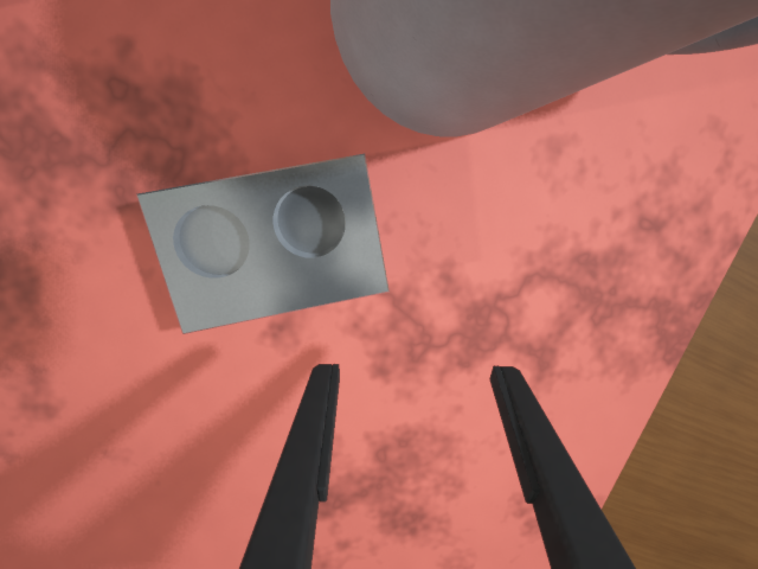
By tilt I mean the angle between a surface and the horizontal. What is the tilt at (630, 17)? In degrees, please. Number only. 90
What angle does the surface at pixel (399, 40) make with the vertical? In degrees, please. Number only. 0
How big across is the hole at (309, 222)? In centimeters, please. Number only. 2
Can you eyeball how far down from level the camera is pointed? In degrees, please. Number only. 75
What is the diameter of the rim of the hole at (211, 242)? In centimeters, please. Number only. 2
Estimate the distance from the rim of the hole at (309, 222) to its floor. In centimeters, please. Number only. 1
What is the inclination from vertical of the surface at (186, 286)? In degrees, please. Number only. 90
